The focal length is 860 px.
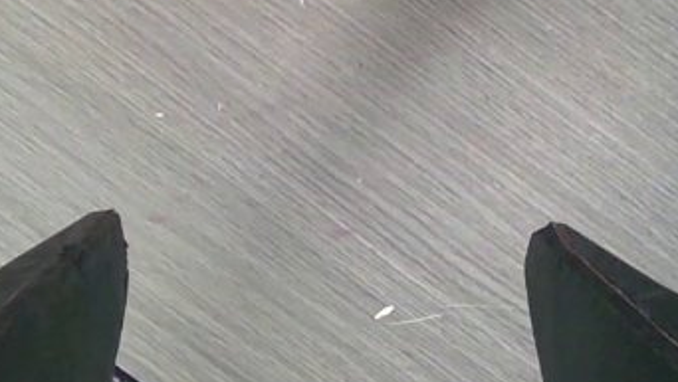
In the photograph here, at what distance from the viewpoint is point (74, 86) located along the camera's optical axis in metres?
0.316

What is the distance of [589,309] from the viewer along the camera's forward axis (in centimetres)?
11.4

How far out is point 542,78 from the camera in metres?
0.281

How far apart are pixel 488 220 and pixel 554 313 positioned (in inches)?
6.79

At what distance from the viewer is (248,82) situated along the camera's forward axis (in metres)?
0.302

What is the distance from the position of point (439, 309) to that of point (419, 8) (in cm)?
11.3

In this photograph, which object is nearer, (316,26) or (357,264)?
(316,26)

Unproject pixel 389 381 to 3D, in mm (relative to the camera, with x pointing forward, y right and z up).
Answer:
(339, 20, -74)

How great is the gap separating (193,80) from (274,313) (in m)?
0.097

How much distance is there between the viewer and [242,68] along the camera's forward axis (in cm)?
30.0

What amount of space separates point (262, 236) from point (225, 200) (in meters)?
0.020

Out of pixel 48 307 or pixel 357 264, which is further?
pixel 357 264

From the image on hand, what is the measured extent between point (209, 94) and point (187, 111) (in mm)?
11

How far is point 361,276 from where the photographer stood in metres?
0.324

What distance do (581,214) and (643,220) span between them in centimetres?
2.1

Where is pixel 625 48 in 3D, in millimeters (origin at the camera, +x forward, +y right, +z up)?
(272, 92, 46)

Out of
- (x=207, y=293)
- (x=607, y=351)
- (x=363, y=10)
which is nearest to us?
(x=607, y=351)

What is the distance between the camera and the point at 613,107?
0.281 m

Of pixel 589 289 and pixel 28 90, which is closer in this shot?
pixel 589 289

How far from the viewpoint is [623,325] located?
0.100 meters

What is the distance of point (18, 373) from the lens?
103 mm

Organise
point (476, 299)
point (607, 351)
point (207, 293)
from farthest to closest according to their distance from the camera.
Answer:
point (207, 293)
point (476, 299)
point (607, 351)

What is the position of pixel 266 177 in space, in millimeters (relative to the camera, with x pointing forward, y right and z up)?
(315, -26, 5)
